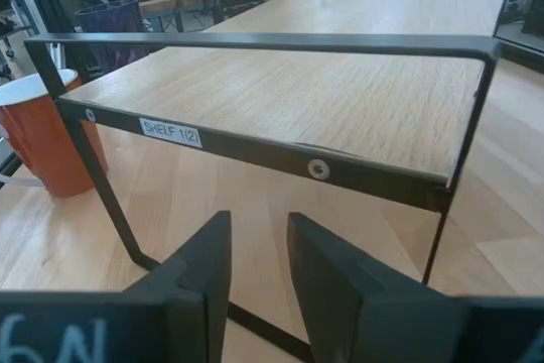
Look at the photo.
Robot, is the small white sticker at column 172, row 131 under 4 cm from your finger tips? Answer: No.
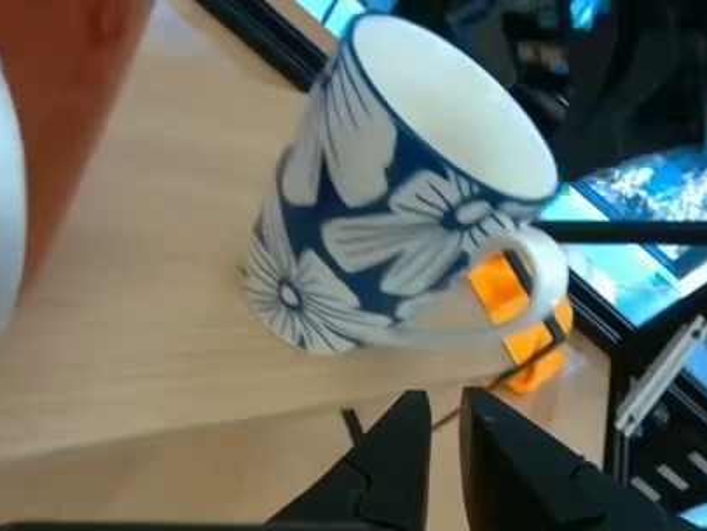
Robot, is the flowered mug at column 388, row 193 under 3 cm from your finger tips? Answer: No.
